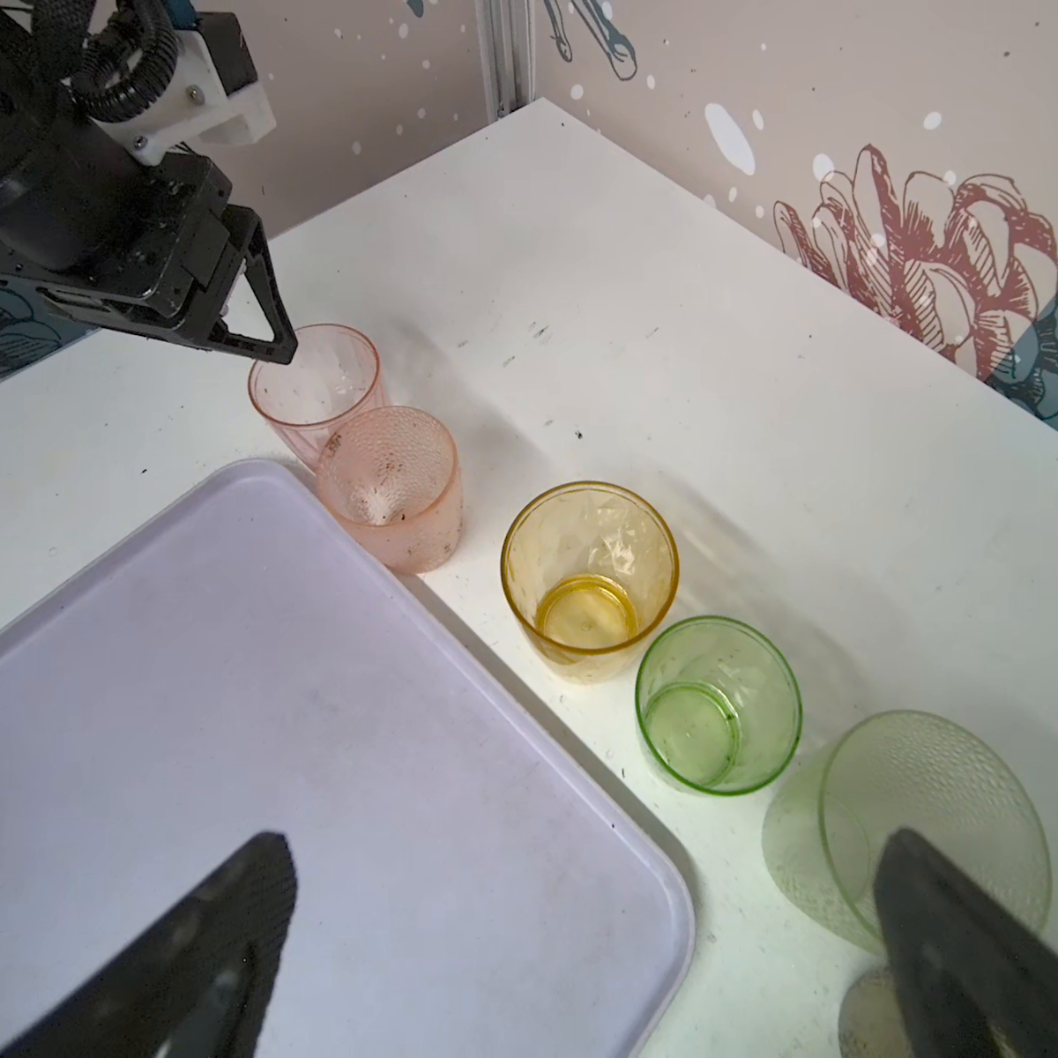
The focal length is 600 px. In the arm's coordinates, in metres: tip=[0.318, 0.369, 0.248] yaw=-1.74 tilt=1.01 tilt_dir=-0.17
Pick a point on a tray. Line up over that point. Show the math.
Tray: at (233, 689)
Where the gripper would land: (578, 889)
Gap right in the image ≈ -0.193 m
Gap up in the image ≈ 0.091 m
Image right, in the arm's axes = (cos(yaw), sin(yaw)) = (cos(-1.74), sin(-1.74)) = (-0.168, -0.986)
Image up, in the arm's axes = (-sin(yaw), cos(yaw)) = (0.986, -0.168)
Move = gap right * image right + gap up * image up = -0.193 * (-0.168, -0.986) + 0.091 * (0.986, -0.168) = (0.122, 0.175) m
Goal = tip + move = (0.318, 0.369) + (0.122, 0.175) = (0.440, 0.544) m
Distance to move = sqrt(0.122^2 + 0.175^2) = 0.213 m
Already lined up (within 0.02 m)? 0.213 >= 0.02, so no
